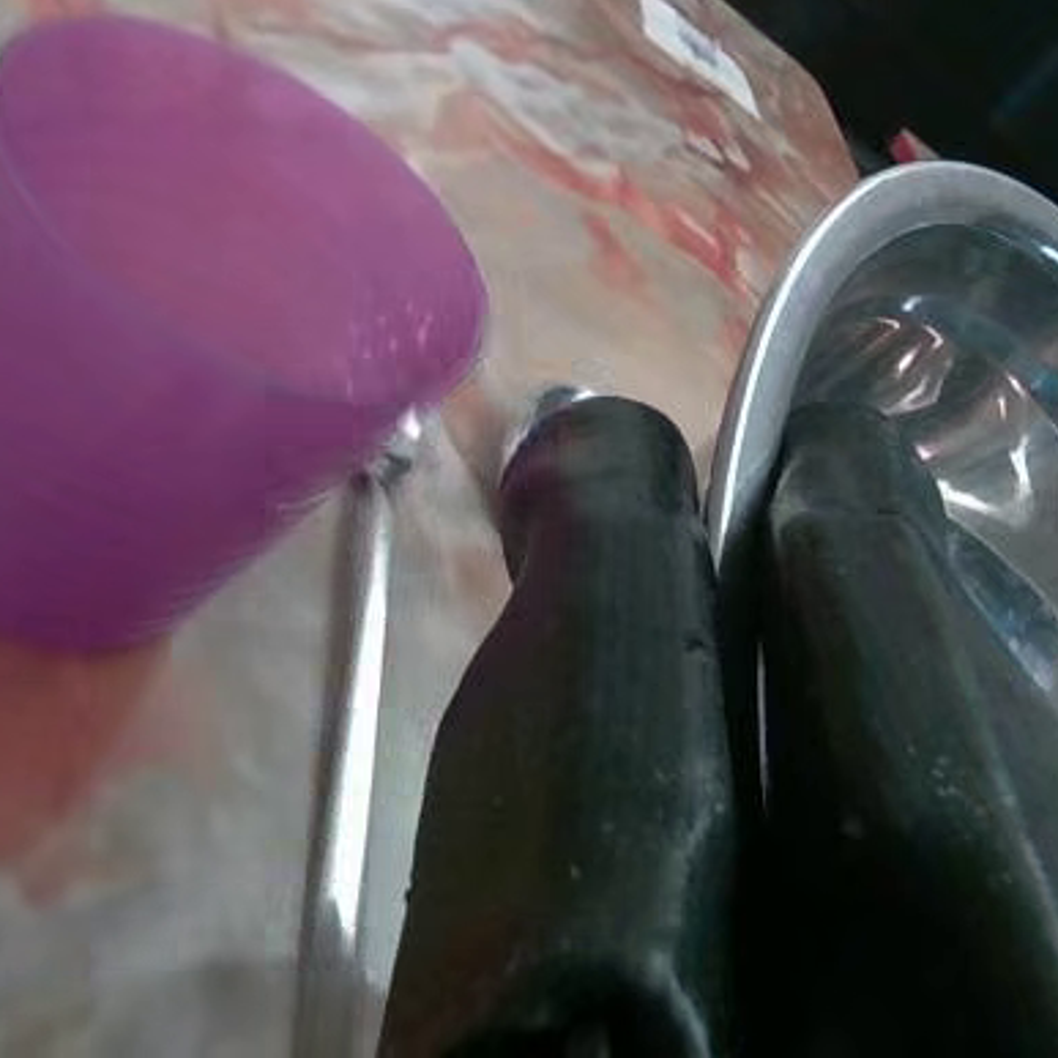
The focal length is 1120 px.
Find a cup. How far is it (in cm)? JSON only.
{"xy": [154, 334], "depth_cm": 12.6}
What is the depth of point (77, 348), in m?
0.13
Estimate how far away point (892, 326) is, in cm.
15.6
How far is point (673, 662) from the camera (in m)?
0.06
